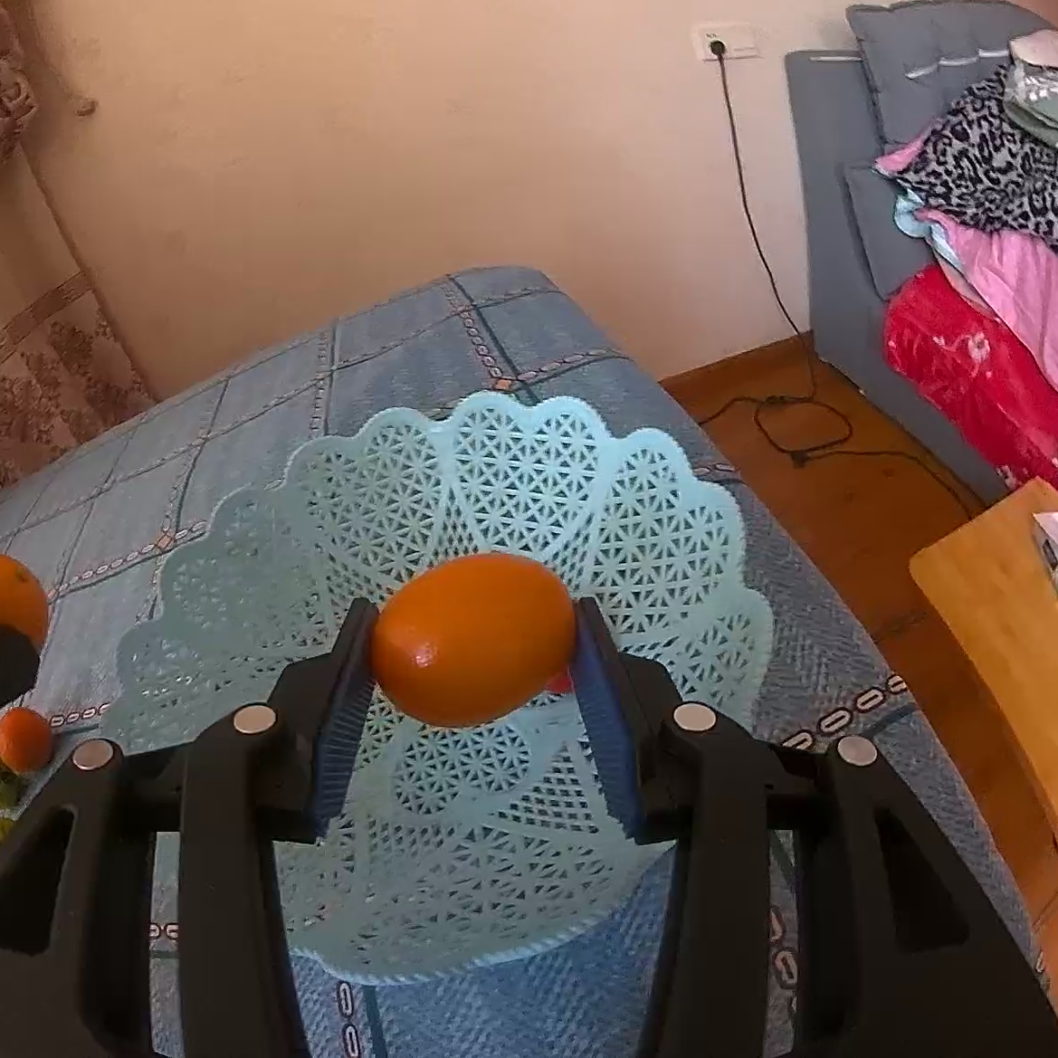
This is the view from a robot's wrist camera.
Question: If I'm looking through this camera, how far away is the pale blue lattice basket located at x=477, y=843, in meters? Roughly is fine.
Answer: 0.14 m

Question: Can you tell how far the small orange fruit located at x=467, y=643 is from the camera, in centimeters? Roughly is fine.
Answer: 10 cm

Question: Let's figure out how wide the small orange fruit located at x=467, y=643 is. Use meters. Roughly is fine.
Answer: 0.04 m

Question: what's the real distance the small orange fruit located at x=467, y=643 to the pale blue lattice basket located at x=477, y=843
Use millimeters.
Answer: 86 mm

